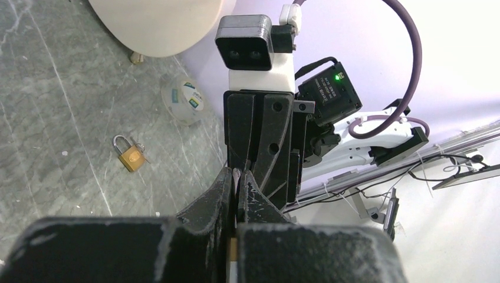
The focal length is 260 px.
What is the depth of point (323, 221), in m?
1.172
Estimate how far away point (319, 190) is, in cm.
86.4
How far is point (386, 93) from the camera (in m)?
0.728
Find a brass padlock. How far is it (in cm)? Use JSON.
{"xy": [131, 157], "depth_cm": 38.8}
